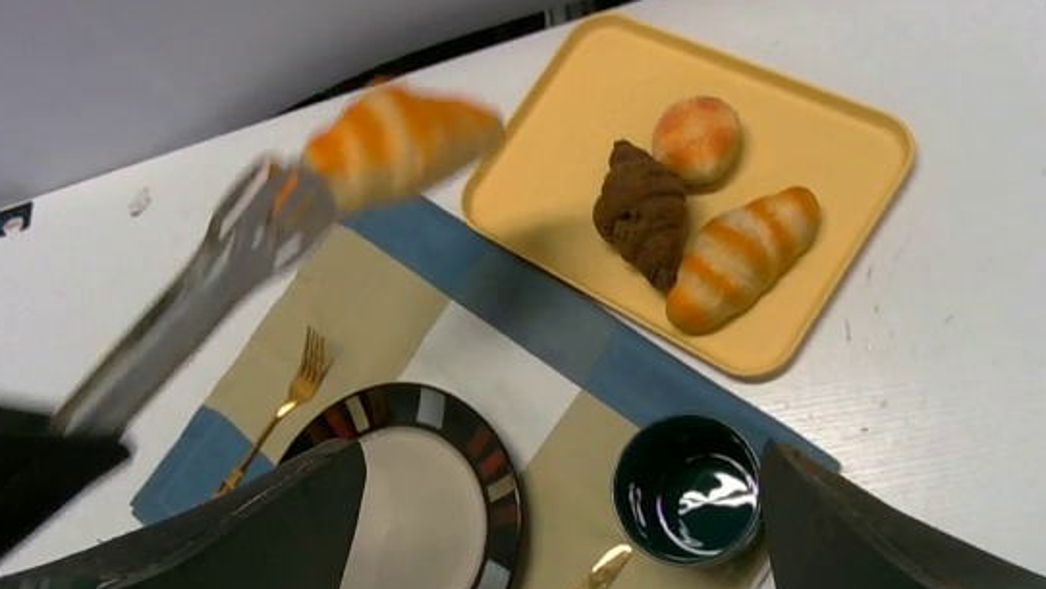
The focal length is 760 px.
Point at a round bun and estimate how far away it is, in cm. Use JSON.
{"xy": [697, 136], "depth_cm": 54.8}
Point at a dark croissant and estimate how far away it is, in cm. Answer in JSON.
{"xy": [639, 211], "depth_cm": 52.7}
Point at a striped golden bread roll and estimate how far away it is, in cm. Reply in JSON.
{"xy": [398, 136], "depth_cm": 41.4}
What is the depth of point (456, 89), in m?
0.677
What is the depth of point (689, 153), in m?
0.550
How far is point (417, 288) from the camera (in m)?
0.626
